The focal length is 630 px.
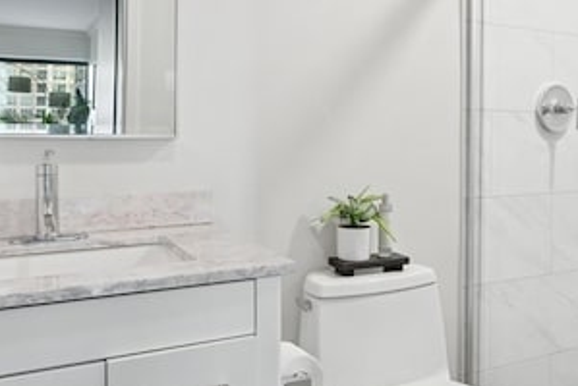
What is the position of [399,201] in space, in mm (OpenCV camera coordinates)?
(361, 26, 2012)

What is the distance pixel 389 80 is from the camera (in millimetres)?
1953

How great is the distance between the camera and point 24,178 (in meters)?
1.59

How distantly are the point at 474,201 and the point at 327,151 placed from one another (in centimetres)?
58

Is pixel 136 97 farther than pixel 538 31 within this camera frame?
No

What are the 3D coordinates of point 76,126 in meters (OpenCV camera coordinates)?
(-0.52, -0.17, 1.62)

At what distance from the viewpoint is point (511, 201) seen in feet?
6.92

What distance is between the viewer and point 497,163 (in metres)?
2.09

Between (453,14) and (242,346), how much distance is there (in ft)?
4.45

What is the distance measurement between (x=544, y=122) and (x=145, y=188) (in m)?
1.33

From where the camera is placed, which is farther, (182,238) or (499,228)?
(499,228)

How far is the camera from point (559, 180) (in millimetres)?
2117

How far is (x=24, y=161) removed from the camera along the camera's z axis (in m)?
1.59

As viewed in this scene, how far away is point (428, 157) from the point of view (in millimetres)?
2041

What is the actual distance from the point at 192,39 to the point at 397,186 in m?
0.78

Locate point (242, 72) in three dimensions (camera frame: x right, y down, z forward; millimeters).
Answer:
(-127, -344, 1775)

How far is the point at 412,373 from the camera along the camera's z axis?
1.81 meters

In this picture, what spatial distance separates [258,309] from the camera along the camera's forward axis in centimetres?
128

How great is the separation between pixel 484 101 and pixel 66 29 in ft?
4.29

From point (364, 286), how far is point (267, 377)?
54 cm

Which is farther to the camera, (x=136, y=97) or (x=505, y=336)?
(x=505, y=336)
